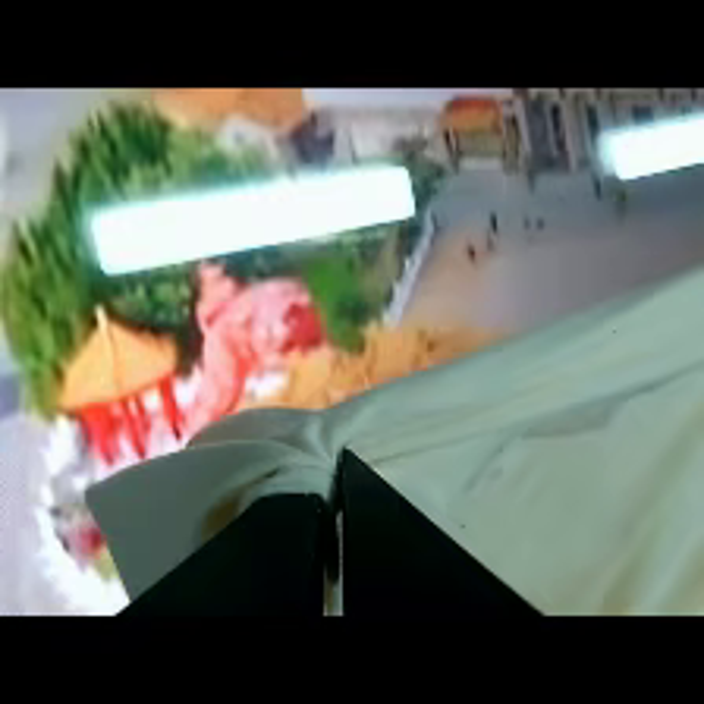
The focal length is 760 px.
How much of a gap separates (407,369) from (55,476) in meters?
0.149

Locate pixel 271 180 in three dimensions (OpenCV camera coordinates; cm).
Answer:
(-2.2, -7.3, 30.0)

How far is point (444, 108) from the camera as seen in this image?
33.0 cm

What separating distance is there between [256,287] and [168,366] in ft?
0.152

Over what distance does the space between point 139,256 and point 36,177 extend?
0.044 metres

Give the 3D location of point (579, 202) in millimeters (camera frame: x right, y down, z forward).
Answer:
(121, -78, 363)

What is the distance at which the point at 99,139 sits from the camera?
27.3 cm

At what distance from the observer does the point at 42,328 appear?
268 millimetres

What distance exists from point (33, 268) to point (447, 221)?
0.568 ft

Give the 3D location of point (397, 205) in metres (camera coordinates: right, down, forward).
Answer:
(0.030, -0.068, 0.323)

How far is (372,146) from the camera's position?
0.317 m

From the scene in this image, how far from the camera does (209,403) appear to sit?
293mm

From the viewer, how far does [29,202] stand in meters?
0.265

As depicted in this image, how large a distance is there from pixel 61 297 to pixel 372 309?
124mm

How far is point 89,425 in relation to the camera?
276mm

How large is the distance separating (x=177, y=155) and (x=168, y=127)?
0.011 m

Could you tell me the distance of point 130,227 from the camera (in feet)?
0.914

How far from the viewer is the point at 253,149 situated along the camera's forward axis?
0.971 feet
